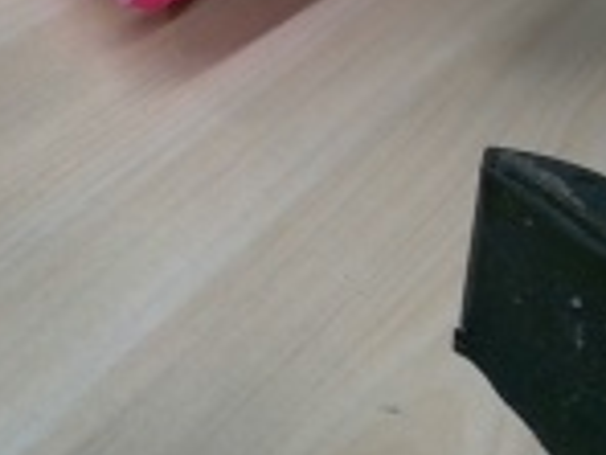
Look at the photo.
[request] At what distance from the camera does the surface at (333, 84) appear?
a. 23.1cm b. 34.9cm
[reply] a
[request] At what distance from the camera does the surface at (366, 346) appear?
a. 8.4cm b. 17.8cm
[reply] b
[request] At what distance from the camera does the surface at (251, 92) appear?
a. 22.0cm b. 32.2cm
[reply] a
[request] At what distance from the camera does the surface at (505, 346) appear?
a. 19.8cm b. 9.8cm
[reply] b
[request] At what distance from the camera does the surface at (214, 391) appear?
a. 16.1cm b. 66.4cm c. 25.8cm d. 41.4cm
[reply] a
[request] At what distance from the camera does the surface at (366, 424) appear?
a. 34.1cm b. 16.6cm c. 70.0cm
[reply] b
